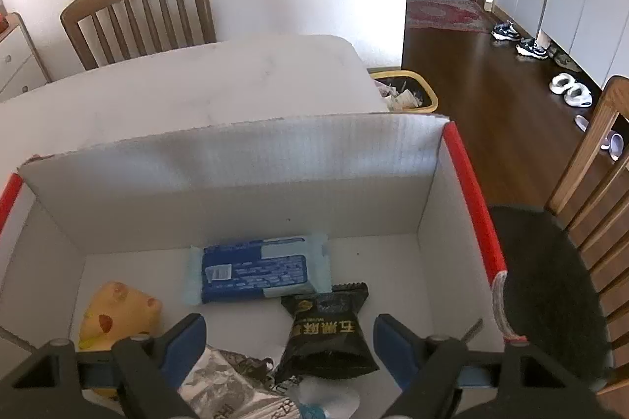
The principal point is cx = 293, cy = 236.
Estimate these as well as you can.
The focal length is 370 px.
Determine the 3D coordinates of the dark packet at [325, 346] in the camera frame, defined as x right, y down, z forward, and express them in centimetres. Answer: (1.8, 5.8, 18.5)
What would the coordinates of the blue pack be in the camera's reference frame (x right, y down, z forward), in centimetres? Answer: (-1.7, 2.2, 24.0)
